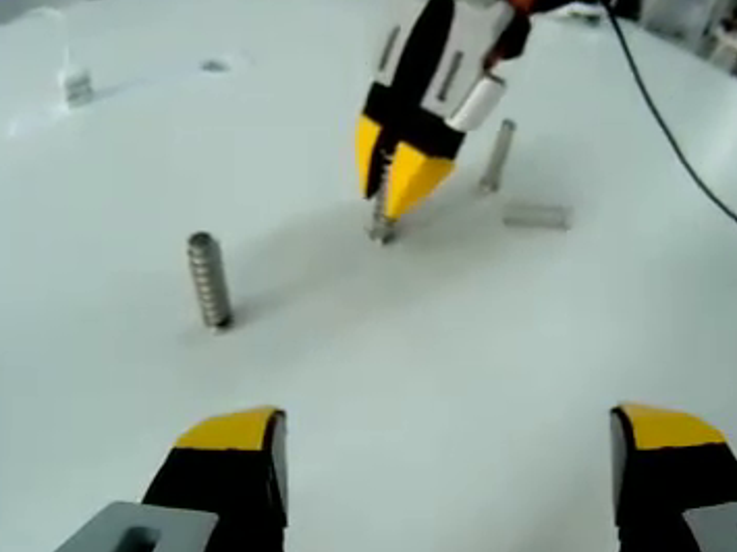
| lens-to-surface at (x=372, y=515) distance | 167 mm |
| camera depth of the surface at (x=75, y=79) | 334 mm |
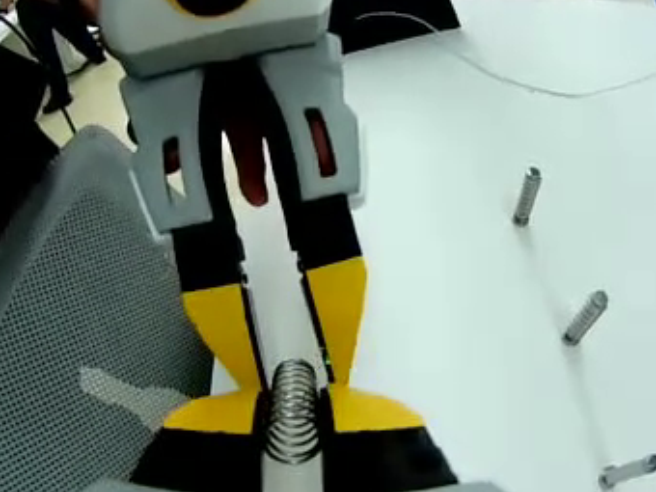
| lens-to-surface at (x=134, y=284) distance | 299 mm |
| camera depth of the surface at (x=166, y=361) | 309 mm |
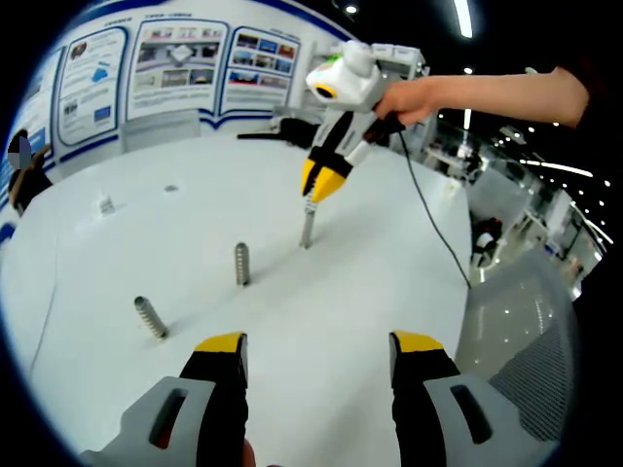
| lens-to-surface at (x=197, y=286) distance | 213 mm |
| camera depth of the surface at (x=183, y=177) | 432 mm |
